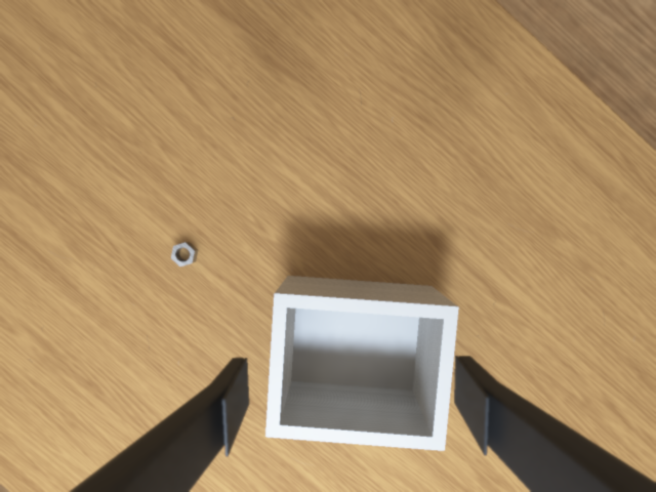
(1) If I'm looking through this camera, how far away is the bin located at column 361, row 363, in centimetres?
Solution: That's 30.8 cm.
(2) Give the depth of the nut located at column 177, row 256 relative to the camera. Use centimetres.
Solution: Looks like 30.2 cm.
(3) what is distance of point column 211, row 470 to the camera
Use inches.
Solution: Estimated at 12.6 in.
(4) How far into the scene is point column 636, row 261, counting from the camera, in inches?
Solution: It's roughly 11.8 in from the lens.
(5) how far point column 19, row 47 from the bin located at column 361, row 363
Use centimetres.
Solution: Somewhere around 34.3 cm.
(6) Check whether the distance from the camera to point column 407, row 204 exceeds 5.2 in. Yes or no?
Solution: Yes
